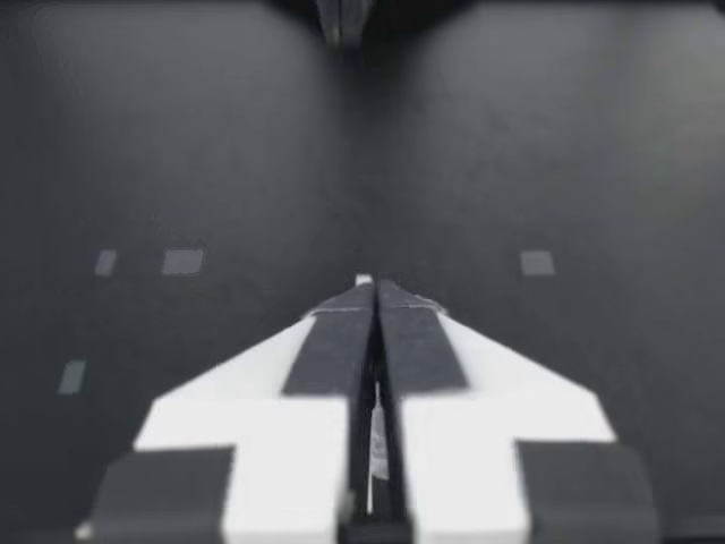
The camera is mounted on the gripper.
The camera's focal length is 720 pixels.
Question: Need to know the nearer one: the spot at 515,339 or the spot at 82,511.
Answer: The spot at 82,511.

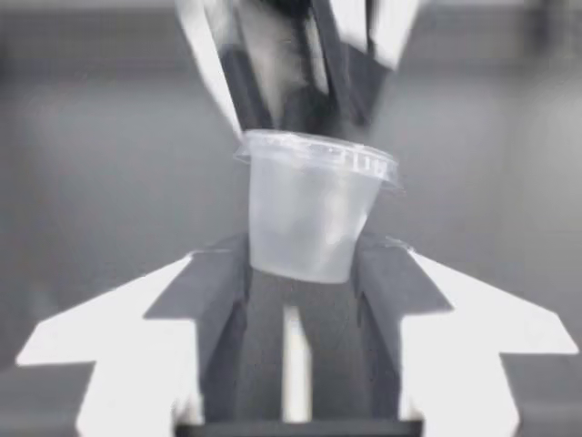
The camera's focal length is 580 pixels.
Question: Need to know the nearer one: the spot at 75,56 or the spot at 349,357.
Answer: The spot at 349,357.

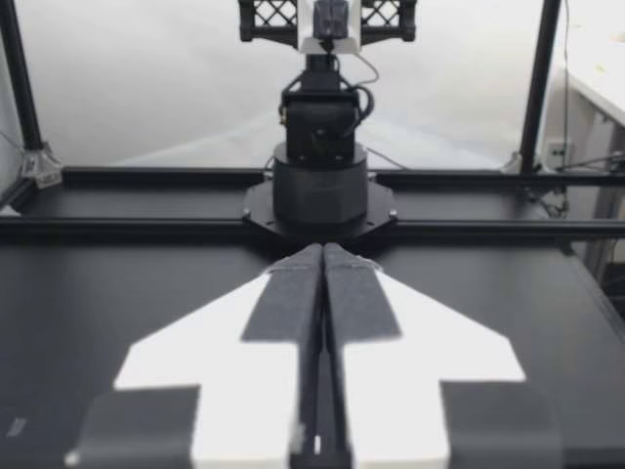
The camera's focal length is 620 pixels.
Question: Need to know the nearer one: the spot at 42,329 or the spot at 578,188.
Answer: The spot at 42,329.

